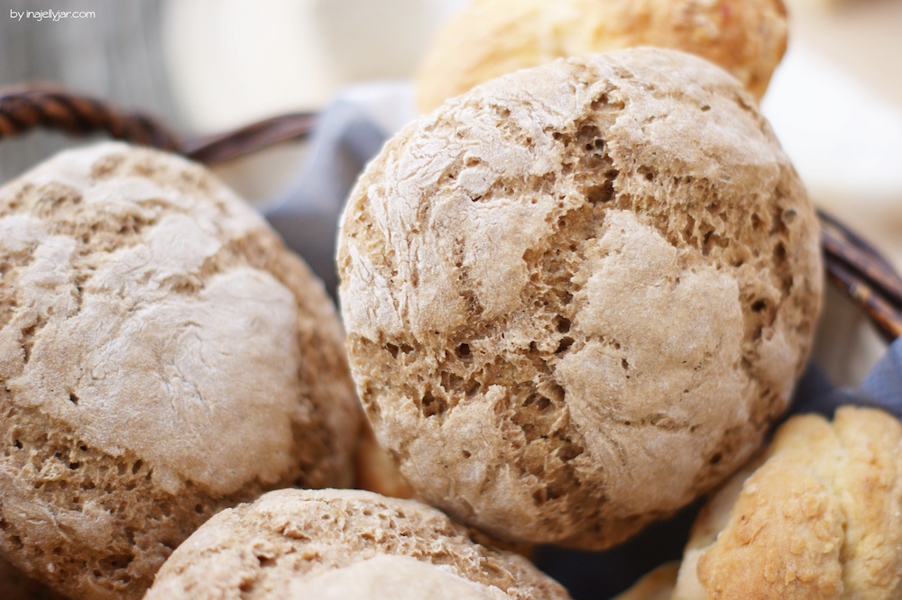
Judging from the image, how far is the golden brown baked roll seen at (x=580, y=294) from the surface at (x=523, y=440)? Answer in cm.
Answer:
Best guess: 2.9 centimetres.
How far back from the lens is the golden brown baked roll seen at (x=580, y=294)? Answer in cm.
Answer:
Close to 15.7 centimetres.
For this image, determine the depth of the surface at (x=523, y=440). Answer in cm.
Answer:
Estimated at 16.3 centimetres.
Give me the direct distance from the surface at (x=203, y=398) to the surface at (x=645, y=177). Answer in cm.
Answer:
Estimated: 9.5 centimetres.
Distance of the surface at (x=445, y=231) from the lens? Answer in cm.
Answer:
It's 15.7 centimetres away.
